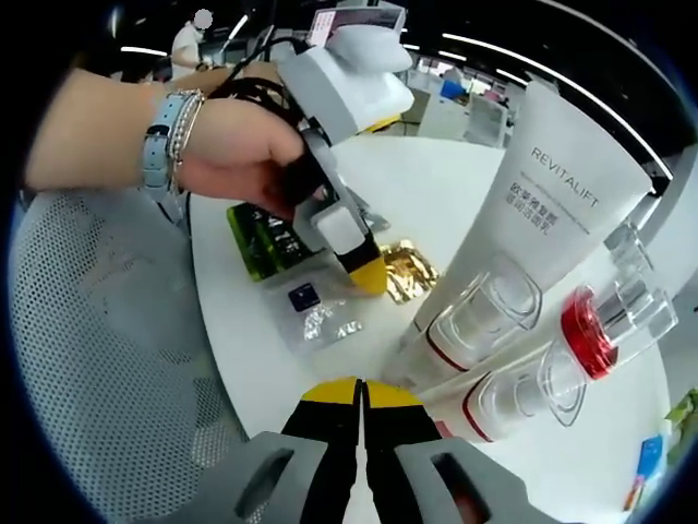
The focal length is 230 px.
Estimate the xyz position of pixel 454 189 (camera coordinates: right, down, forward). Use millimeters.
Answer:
(161, -149, 369)

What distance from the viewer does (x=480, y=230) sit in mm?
92

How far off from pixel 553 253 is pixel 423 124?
10.143 ft

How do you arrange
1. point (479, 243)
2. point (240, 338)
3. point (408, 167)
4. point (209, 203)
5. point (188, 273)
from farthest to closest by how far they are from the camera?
point (408, 167) > point (209, 203) > point (188, 273) > point (240, 338) > point (479, 243)

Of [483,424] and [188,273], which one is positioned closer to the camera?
[483,424]

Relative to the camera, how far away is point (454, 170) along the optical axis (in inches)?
16.90

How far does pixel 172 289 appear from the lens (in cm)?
16.0

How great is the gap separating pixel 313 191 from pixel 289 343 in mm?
109

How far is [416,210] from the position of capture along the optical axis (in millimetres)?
297

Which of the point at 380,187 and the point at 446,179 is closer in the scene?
the point at 380,187

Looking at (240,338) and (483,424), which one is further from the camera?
(240,338)

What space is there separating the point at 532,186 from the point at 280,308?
18.2cm

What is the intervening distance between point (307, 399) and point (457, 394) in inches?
2.65

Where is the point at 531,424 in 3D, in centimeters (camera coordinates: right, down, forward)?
(16.3, 14.6, 14.2)

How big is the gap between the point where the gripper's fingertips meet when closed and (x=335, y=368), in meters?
0.045

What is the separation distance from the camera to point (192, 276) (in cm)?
17.7

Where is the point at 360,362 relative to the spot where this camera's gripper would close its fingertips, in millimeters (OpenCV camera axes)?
(-13, 11, 35)

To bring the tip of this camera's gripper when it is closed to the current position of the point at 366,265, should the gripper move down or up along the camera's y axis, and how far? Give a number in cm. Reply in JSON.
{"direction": "up", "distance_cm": 6.1}

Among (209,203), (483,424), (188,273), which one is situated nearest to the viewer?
(483,424)

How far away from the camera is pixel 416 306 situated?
0.202 meters

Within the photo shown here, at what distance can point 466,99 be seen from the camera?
6.244ft

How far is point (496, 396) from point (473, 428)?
1.9 cm

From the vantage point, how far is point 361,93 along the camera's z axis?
93 millimetres

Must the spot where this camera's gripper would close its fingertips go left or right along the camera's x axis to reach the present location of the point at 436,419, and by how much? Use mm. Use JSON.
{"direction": "right", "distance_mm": 27}

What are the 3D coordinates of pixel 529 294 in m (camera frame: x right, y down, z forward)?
(0.062, 0.008, 0.070)

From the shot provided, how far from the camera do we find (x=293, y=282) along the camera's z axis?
0.194 m

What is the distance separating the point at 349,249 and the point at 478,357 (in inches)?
3.74
